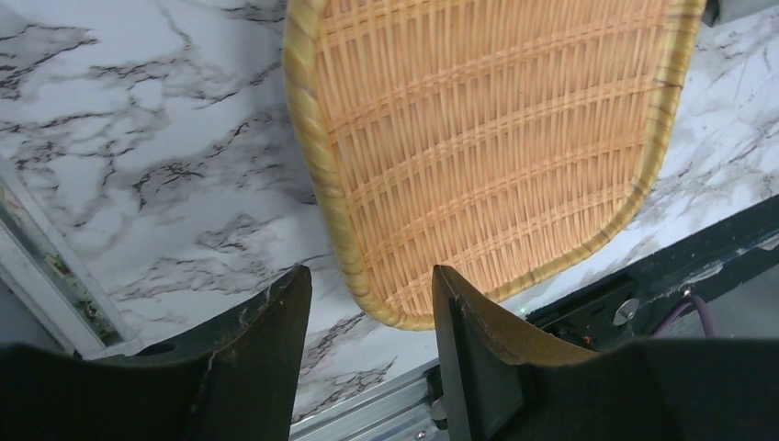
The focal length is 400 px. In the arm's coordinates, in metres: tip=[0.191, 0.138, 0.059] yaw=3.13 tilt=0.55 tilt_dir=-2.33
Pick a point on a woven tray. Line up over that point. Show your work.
Woven tray: at (482, 109)
Going straight down, the gripper lands at: (354, 246)
Error right in the picture ≈ 0.070 m
Error up in the picture ≈ 0.048 m
Picture right, in the arm's axes = (cos(yaw), sin(yaw)) = (cos(3.13), sin(3.13)) = (-1.000, 0.012)
Picture up, in the arm's axes = (-sin(yaw), cos(yaw)) = (-0.012, -1.000)
Move = error right × picture right + error up × picture up = 0.070 × (-1.000, 0.012) + 0.048 × (-0.012, -1.000) = (-0.071, -0.047) m
New position = tip + move = (0.191, 0.138) + (-0.071, -0.047) = (0.120, 0.091) m
Length of the move = √((-0.071)² + (-0.047)²) = 0.085 m
Lined up before the move (within 0.02 m)? 0.085 ≥ 0.02, so no
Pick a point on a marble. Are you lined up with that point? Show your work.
Marble: at (150, 146)
Going straight down, the gripper lands at: (354, 246)
Error right in the picture ≈ -0.069 m
Error up in the picture ≈ 0.044 m
Picture right, in the arm's axes = (cos(yaw), sin(yaw)) = (cos(3.13), sin(3.13)) = (-1.000, 0.012)
Picture up, in the arm's axes = (-sin(yaw), cos(yaw)) = (-0.012, -1.000)
Move = error right × picture right + error up × picture up = -0.069 × (-1.000, 0.012) + 0.044 × (-0.012, -1.000) = (0.068, -0.045) m
New position = tip + move = (0.191, 0.138) + (0.068, -0.045) = (0.259, 0.093) m
Length of the move = √(0.068² + (-0.045)²) = 0.082 m
Lined up (within 0.02 m)? 0.082 ≥ 0.02, so no
